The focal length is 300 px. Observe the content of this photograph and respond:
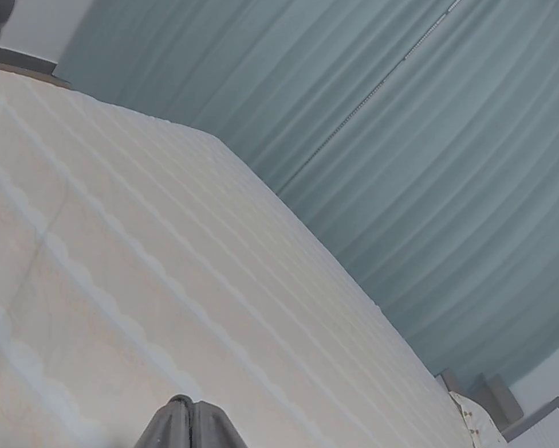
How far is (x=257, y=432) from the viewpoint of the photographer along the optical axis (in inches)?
7.94

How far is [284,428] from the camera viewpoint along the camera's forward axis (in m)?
0.230

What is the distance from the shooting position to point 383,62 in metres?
1.291

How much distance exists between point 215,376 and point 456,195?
1446 mm

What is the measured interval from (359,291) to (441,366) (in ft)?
3.036

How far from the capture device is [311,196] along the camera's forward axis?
4.651 ft

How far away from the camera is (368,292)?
1.455 m

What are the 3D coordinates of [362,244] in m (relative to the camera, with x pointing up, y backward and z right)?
(-0.091, -1.424, 0.390)

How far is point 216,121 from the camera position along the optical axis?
1.428 meters

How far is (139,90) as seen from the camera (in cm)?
146.2

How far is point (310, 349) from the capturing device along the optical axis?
0.390 metres

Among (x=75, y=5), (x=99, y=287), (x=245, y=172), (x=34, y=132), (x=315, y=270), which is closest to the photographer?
(x=99, y=287)

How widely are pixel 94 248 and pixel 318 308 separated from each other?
0.423 meters

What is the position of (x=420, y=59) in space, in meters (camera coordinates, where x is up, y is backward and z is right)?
(0.731, -1.264, 0.664)

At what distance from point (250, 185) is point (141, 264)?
0.680 metres

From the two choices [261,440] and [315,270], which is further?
[315,270]

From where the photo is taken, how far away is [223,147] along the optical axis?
1070mm

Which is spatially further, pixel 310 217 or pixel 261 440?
pixel 310 217

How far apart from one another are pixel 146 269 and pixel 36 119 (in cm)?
24.5

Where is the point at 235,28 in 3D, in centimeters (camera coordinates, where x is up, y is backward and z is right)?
(97.6, -134.9, -16.5)

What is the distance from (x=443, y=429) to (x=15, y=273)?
101.7 centimetres

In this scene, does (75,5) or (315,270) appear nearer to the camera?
(315,270)

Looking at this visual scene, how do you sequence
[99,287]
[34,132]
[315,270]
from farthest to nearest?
[315,270]
[34,132]
[99,287]
